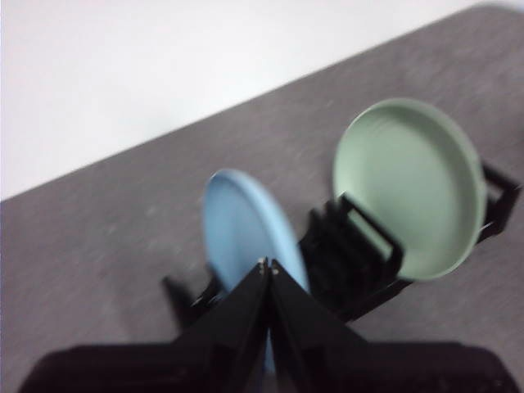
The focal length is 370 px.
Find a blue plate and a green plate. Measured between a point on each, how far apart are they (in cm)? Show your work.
Blue plate: at (246, 233), depth ≈ 40.5 cm
Green plate: at (407, 185), depth ≈ 43.9 cm
Offset in the image plane ≈ 19.5 cm
Depth offset = 43.9 - 40.5 = 3.4 cm
Total distance = √(offset in the image plane² + depth offset²) = √(19.5² + 3.4²) = 19.8 cm
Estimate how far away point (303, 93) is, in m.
0.793
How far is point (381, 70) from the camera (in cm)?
80.6
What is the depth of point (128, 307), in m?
0.489
